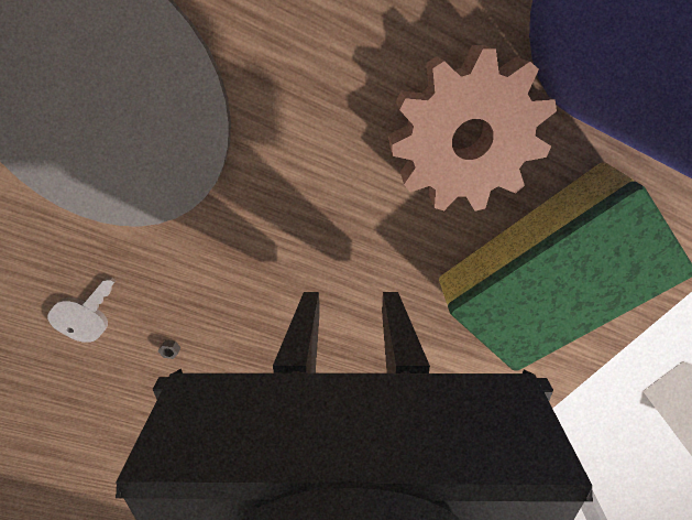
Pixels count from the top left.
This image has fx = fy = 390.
[request] How far apart, point to point, are the key at (81, 315) and the coaster at (107, 105) in millimeters? No need to be exact.
[reply] The distance is about 117 mm.
[request] Could you estimate how far the sponge at (567, 268) is from the camera in millimeters? No need to be exact.
[reply] It's 160 mm away.
[request] How far away from the viewer does the coaster at (107, 105) sit in millimeters? No need to be exact.
[reply] The coaster at (107, 105) sits about 148 mm away.
[request] What's the 3D distance the sponge at (567, 268) to the nut at (167, 347) in millimeters? No need to be exact.
[reply] Roughly 202 mm.
[request] What's the depth to the nut at (167, 347) in millimeters? No need to be exact.
[reply] It's 217 mm away.
[request] How long would a straight line from the spot at (470, 220) to the gear at (461, 105) be in millimeters? No need to be exact.
[reply] 57 mm or so.
[request] Tell me how much more distant the key at (81, 315) is than the gear at (461, 105). (Unit: millimeters) No need to be exact.
[reply] Roughly 69 mm.
